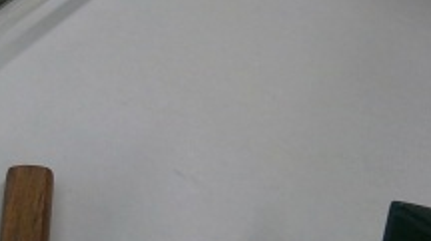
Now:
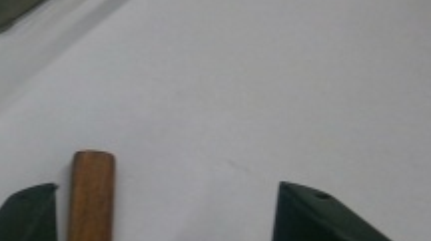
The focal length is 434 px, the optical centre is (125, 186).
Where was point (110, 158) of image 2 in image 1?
[47, 173]
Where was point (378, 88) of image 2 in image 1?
[329, 92]
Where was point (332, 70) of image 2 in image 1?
[283, 76]
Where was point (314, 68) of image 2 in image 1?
[264, 74]
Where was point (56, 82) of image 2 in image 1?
out of view
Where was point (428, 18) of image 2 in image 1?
[378, 23]
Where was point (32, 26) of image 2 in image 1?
out of view
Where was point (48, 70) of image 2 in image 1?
out of view
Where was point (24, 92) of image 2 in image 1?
out of view
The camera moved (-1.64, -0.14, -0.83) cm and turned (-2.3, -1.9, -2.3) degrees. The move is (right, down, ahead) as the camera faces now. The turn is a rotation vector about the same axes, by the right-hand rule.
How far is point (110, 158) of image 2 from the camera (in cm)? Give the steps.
Match in image 1: (47, 173)
Lens distortion: small
Without the rotation = (47, 173) rotated by (2.3, 1.9, 2.3) degrees = (63, 153)
Parallax in x = 63 - 110 = -47 px
Pixels from centre = 63 - 125 = -62 px
Depth = (focal length * move right - pixels from centre * move ahead) / parallax = (434 * (-1.64) - (-62) * (-0.83)) / (-47) = (-711.76 - 51.46) / (-47) = -763.22 / (-47) = 16.2 cm
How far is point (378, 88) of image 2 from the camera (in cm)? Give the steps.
Match in image 1: (329, 92)
Lens distortion: small
Without the rotation = (329, 92) rotated by (2.3, 1.9, 2.3) degrees = (353, 81)
Parallax in x = 353 - 378 = -25 px
Pixels from centre = 353 - 125 = 228 px
Depth = (focal length * move right - pixels from centre * move ahead) / parallax = (434 * (-1.64) - 228 * (-0.83)) / (-25) = (-711.76 - (-189.24)) / (-25) = -522.52 / (-25) = 20.9 cm
